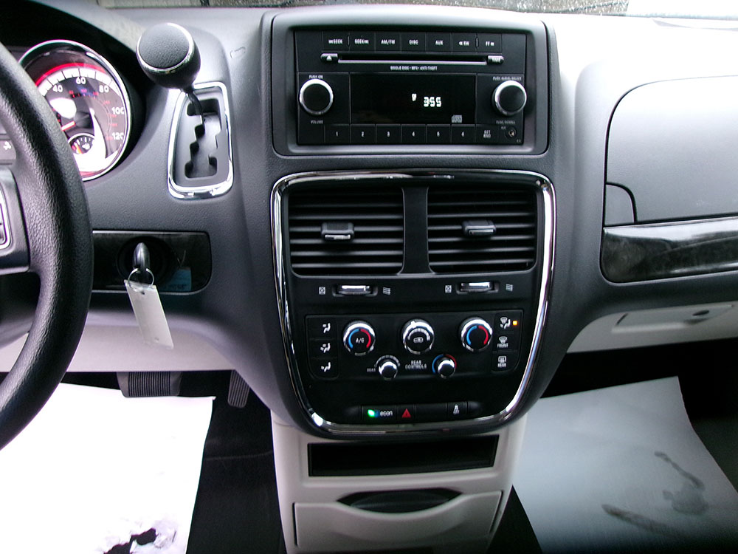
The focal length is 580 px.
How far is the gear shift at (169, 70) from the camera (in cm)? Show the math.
Endpoints: (147, 29), (202, 114)
True size ≈ 7.6 cm
Apparent size = sqrt((202 - 147)^2 + (114 - 29)^2) = 101 px
Depth = focal length * true size / apparent size = 580 * 7.6 / 101 = 43.6 cm
